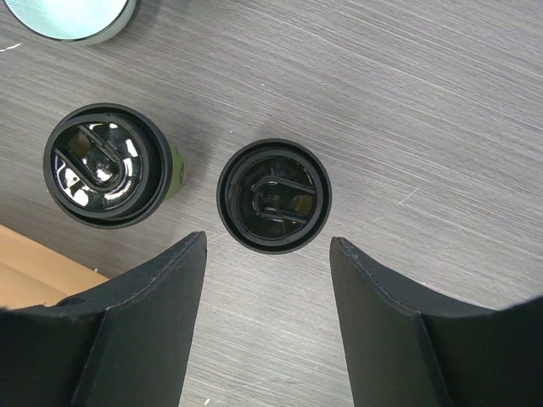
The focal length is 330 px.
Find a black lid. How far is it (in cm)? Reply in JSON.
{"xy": [274, 191], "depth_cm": 24.9}
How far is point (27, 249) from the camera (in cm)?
34.4
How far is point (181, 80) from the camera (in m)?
0.337
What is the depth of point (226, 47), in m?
0.336
